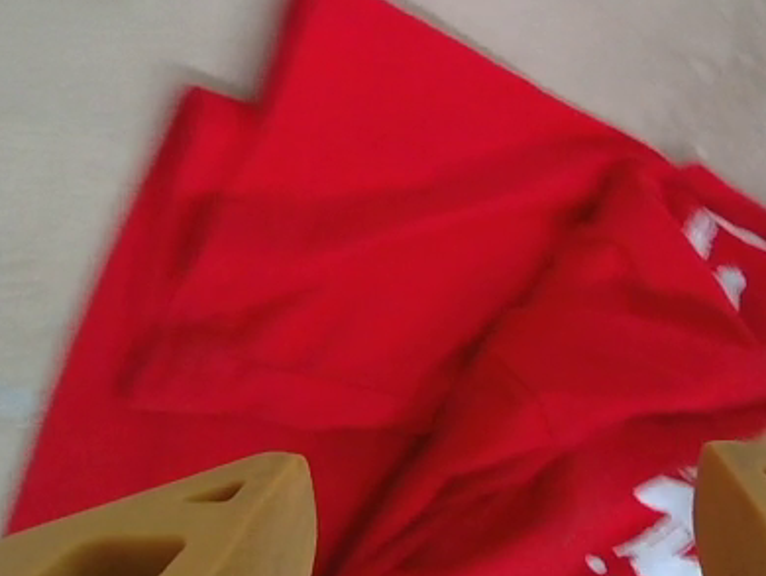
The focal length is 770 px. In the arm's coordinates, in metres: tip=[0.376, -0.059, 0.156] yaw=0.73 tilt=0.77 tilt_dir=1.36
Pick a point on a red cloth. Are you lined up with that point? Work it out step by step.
Red cloth: at (405, 272)
Where the gripper would land if lowered vertically: (182, 318)
Error right in the picture ≈ 0.064 m
Error up in the picture ≈ 0.009 m
Picture right, in the arm's axes = (cos(yaw), sin(yaw)) = (cos(0.73), sin(0.73)) = (0.745, 0.667)
Picture up, in the arm's axes = (-sin(yaw), cos(yaw)) = (-0.667, 0.745)
Move = error right × picture right + error up × picture up = 0.064 × (0.745, 0.667) + 0.009 × (-0.667, 0.745) = (0.042, 0.049) m
Goal = tip + move = (0.376, -0.059) + (0.042, 0.049) = (0.418, -0.010) m
Distance to move = √(0.042² + 0.049²) = 0.065 m
Lined up (within 0.02 m)? 0.065 ≥ 0.02, so no
